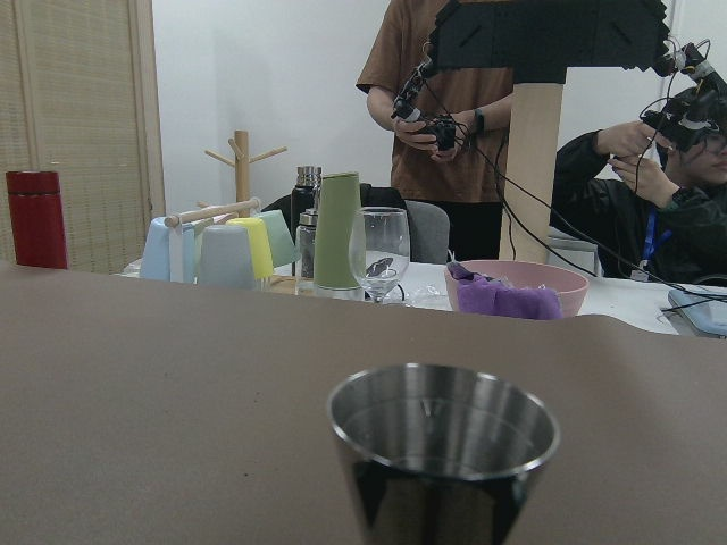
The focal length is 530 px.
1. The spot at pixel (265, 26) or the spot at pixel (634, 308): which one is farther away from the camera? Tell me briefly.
The spot at pixel (265, 26) sits farther back.
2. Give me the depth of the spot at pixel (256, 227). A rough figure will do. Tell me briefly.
Around 30 in.
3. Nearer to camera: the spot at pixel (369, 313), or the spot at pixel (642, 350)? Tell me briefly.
Should be the spot at pixel (642, 350).
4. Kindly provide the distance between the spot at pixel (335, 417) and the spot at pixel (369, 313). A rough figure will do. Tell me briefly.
Roughly 17 in.
